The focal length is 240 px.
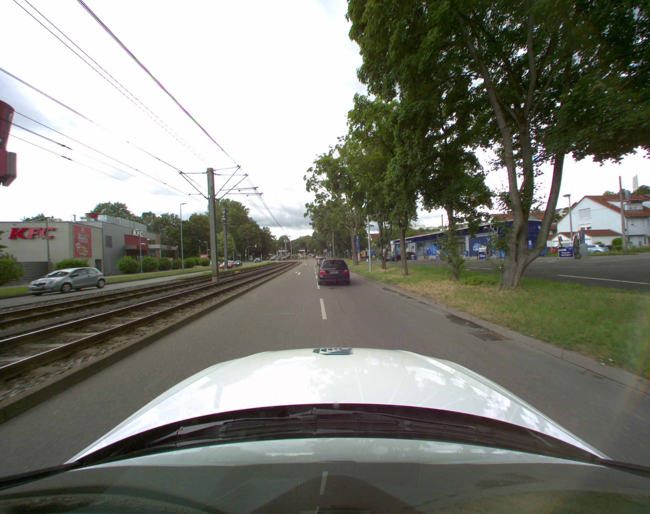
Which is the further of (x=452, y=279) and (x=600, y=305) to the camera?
(x=452, y=279)

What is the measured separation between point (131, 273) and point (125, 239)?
13420 mm

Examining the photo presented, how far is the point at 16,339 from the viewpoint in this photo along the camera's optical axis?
14.5 feet

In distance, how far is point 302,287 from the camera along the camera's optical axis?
12.8 meters

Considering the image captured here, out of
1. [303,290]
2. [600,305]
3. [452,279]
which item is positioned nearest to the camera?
[600,305]

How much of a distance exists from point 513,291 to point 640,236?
56.8m

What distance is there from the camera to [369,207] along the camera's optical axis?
1628cm

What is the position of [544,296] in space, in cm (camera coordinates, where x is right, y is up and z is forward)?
(512, -97, 580)

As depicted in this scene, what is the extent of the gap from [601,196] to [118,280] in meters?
72.9

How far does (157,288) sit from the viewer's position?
45.6 ft

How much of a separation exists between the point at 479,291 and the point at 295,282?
10.2m

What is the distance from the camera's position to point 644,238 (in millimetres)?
39871

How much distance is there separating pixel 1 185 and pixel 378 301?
33790 mm

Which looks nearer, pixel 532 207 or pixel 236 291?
pixel 532 207

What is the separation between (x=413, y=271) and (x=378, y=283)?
8.18ft

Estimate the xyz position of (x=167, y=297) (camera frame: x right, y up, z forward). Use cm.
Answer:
(-663, -167, 996)

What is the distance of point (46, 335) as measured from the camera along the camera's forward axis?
4895 millimetres

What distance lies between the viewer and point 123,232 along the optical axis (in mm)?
40446

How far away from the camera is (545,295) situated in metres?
5.90

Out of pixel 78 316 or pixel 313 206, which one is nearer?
pixel 78 316

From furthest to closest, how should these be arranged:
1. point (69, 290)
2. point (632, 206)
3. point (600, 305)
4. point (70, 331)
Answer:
1. point (632, 206)
2. point (69, 290)
3. point (70, 331)
4. point (600, 305)

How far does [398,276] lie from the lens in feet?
44.0

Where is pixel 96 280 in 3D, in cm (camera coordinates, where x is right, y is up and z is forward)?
(-1602, -171, 1669)
